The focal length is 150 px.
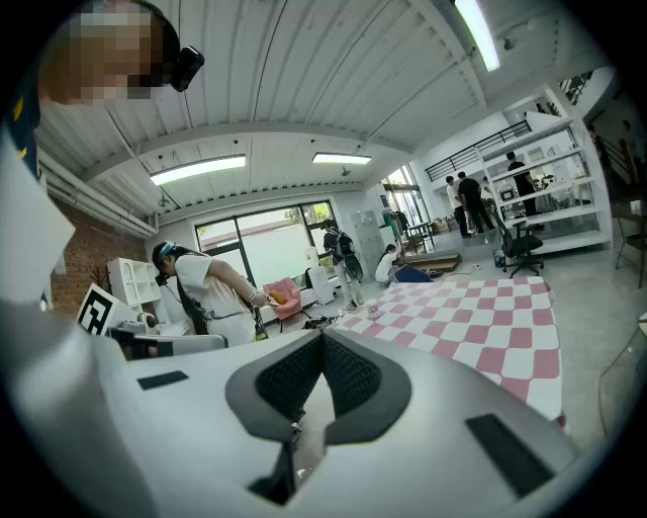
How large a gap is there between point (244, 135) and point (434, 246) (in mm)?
5148

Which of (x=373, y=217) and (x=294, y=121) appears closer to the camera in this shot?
(x=294, y=121)

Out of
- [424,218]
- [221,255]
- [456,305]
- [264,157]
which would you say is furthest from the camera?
[424,218]

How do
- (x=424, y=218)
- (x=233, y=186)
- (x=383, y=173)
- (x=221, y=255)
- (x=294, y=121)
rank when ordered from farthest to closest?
(x=424, y=218), (x=383, y=173), (x=221, y=255), (x=233, y=186), (x=294, y=121)

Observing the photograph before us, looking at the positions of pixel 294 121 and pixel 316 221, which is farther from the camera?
pixel 316 221

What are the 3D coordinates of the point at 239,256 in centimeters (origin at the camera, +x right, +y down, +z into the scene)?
(-194.8, 1.6, 325.7)

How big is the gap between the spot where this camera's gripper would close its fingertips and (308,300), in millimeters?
3522

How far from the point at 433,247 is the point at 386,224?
1590 mm

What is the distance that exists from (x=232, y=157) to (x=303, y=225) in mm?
2602

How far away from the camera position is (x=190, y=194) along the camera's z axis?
2.227 m

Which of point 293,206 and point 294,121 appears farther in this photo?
point 293,206

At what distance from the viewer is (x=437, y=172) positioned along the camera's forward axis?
18.077 feet

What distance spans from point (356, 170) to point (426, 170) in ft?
14.630

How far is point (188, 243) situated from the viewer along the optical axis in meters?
2.600

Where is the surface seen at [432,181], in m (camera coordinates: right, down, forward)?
(4.899, -3.352, 5.646)

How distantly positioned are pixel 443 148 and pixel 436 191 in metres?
2.300

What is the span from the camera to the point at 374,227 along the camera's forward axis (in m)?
4.027

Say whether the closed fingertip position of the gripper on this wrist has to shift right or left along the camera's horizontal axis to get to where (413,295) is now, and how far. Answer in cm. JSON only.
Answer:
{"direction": "right", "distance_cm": 47.0}

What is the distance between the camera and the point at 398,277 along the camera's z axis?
109.2 centimetres

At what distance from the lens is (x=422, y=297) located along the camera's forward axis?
25.55 inches

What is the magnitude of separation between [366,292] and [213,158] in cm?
347.4

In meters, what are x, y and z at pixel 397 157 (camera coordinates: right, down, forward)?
(1.858, -2.468, 3.219)

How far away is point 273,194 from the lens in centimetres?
335.0

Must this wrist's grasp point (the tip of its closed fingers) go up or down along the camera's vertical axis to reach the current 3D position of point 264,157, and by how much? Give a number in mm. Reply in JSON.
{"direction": "up", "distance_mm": 1680}

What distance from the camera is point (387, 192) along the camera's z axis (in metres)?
4.841

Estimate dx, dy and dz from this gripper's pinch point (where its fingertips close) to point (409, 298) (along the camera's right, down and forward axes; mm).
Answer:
(439, 163, 584)

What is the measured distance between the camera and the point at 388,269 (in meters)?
3.025
